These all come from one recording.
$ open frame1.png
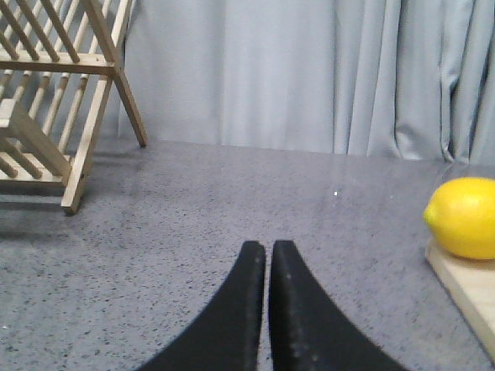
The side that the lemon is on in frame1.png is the right.
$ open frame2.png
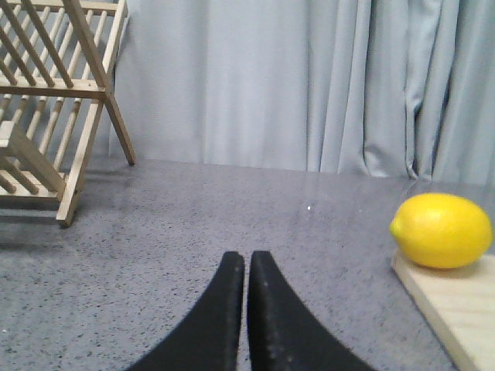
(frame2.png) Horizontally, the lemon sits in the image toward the right.
